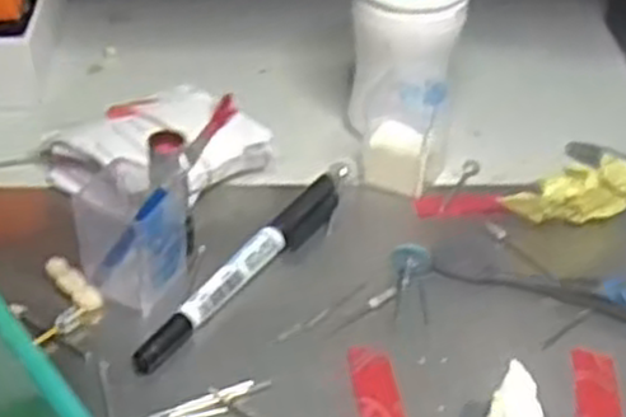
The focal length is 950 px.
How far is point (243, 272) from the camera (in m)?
0.397
